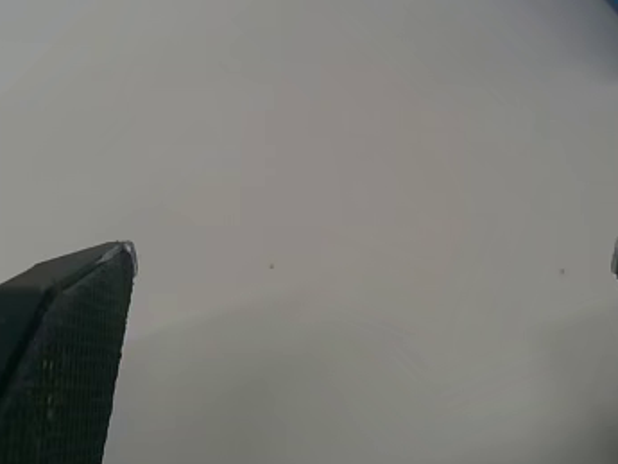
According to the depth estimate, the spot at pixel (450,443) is 0.119 meters from the camera.
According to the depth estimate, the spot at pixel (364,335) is 0.134 meters from the camera.
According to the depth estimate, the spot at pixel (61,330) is 0.076 meters from the camera.
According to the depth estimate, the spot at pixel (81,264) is 0.088 meters from the camera.
